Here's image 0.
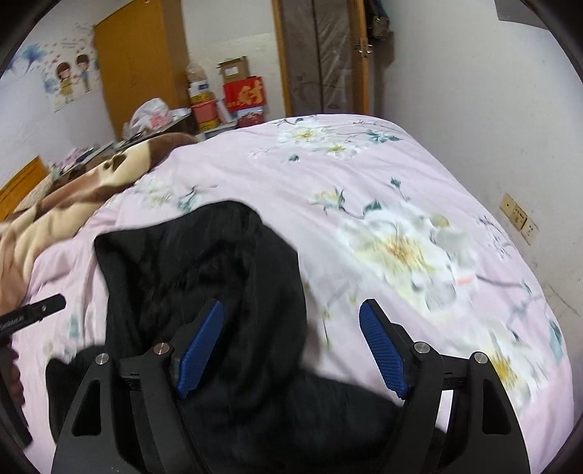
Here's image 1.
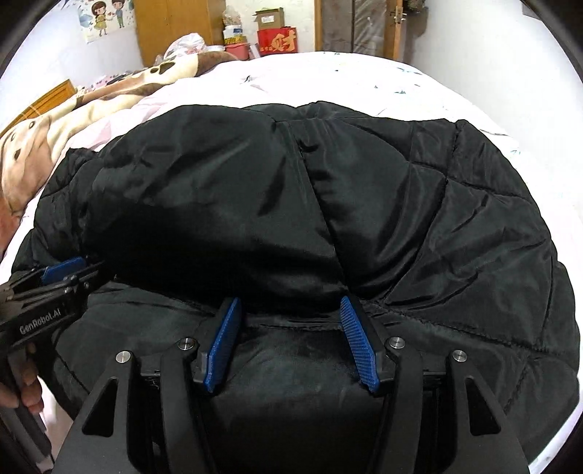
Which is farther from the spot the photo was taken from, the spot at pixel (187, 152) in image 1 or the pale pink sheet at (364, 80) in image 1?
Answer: That would be the pale pink sheet at (364, 80) in image 1.
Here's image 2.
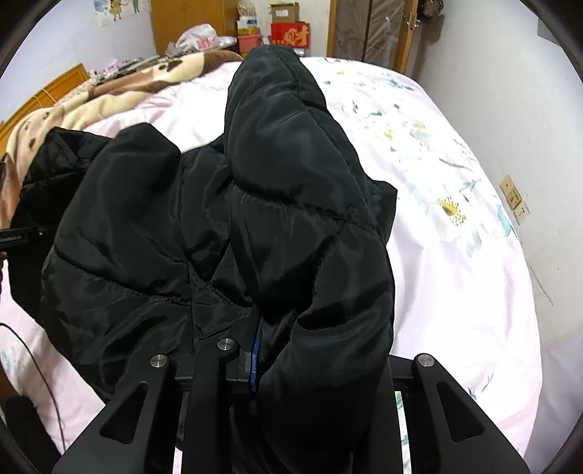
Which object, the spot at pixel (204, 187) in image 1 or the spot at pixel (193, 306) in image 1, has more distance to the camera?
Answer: The spot at pixel (193, 306) in image 1 lies farther out.
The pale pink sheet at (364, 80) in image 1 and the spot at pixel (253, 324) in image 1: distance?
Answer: Looks like 57.7 centimeters.
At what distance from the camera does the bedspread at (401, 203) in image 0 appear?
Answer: It's about 33.4 centimeters away.
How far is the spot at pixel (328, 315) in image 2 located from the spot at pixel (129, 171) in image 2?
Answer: They're about 19.2 centimeters apart.
